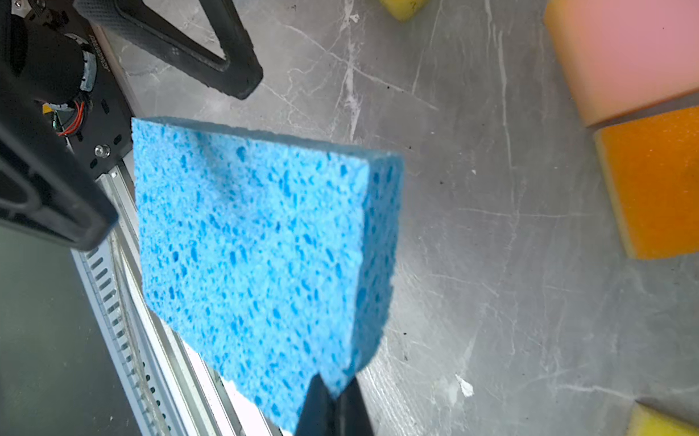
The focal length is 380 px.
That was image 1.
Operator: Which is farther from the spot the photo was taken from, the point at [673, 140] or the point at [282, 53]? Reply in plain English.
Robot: The point at [282, 53], by depth.
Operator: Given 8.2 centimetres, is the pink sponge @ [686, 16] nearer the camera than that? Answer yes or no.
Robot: no
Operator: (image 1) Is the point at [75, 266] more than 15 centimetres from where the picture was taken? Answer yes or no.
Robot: yes
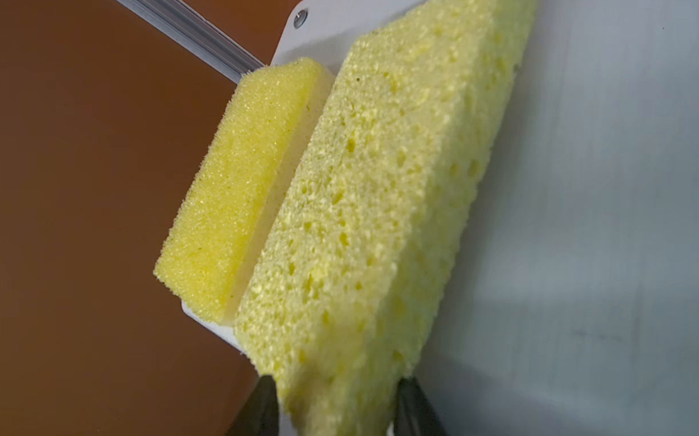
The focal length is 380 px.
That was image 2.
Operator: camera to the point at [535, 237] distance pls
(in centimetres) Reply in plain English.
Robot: I'd say 10 centimetres.
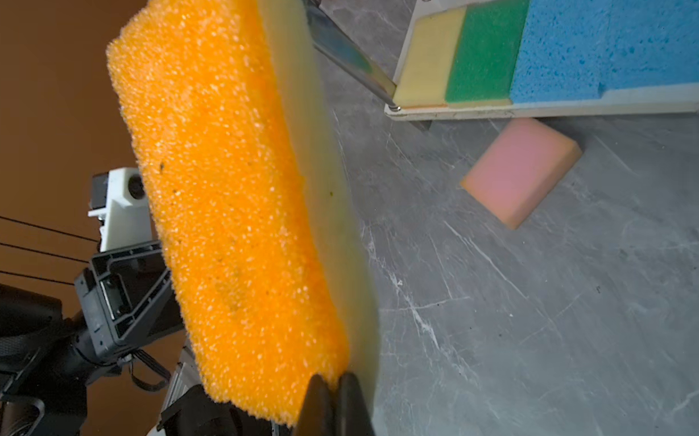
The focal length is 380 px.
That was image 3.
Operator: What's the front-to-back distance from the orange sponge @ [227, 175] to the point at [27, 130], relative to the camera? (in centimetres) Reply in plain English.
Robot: The point at [27, 130] is 47 centimetres farther back.
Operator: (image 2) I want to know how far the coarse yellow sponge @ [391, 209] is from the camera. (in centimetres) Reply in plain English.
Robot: That's 10 centimetres.
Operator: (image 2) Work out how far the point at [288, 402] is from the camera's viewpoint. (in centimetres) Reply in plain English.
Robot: That's 10 centimetres.
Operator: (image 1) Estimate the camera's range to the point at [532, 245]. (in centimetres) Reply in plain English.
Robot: The depth is 24 centimetres.
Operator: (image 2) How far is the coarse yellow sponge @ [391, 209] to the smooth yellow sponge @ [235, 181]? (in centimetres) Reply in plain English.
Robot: Roughly 10 centimetres.
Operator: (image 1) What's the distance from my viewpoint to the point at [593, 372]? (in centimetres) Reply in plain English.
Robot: 24 centimetres.
